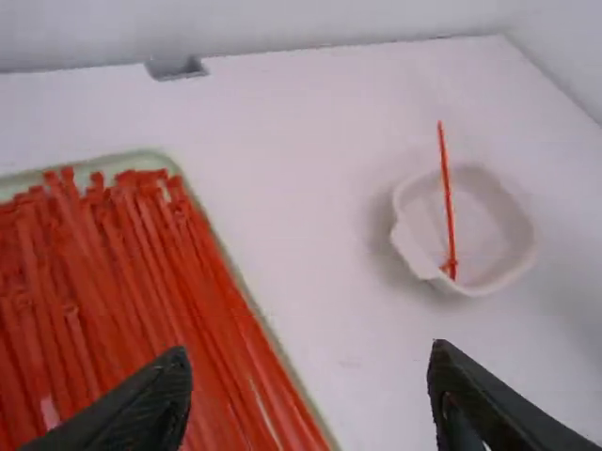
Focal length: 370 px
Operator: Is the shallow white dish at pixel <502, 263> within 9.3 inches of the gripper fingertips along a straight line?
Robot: no
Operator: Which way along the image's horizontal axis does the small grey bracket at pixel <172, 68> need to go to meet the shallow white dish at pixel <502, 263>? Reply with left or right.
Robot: right
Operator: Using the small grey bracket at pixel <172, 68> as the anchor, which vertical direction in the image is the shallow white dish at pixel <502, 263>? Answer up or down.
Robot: down
